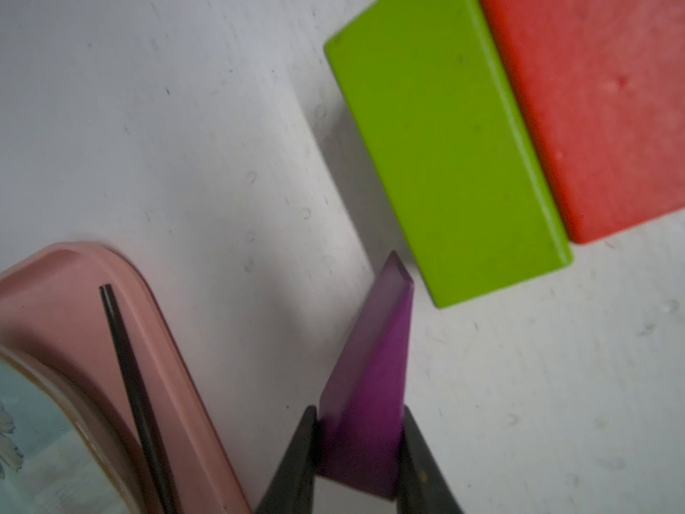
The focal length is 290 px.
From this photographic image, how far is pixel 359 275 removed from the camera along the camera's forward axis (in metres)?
0.103

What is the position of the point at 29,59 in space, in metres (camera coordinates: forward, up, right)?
(0.130, 0.080, -0.136)

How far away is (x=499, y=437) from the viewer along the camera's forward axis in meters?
0.100

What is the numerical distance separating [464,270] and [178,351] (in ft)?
0.461

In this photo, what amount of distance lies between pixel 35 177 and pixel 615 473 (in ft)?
0.872

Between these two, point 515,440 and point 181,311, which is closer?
point 515,440

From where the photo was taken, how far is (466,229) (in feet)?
0.196

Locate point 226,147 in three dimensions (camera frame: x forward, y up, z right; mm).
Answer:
(108, 38, -43)

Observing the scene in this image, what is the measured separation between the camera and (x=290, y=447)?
76mm

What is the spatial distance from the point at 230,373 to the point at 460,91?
137 millimetres

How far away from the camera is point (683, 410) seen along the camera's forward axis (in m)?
0.079

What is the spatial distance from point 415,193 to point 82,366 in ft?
0.679

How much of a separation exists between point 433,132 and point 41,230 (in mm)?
202

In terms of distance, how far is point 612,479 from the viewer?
91 millimetres

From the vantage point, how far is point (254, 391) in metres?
0.135

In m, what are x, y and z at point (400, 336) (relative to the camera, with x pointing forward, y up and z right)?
(0.073, -0.019, 0.015)

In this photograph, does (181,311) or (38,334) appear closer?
(181,311)

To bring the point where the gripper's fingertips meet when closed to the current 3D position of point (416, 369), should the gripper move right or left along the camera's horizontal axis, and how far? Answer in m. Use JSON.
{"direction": "right", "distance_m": 0.022}

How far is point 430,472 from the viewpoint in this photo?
6.6 cm

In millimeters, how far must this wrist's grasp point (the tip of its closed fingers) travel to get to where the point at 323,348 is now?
27

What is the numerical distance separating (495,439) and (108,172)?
0.186 meters

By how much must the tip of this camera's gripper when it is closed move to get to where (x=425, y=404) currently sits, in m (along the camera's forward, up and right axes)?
(0.011, -0.003, 0.026)

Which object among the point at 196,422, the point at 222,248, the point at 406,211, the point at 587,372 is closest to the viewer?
the point at 406,211

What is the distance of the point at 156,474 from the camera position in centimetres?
16.1

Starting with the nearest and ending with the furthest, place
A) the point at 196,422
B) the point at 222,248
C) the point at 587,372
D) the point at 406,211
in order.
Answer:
the point at 406,211 → the point at 587,372 → the point at 222,248 → the point at 196,422

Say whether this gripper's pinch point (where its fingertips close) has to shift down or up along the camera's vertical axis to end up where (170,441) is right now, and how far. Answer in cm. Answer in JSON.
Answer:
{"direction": "down", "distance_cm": 4.4}

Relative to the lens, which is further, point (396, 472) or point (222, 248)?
point (222, 248)
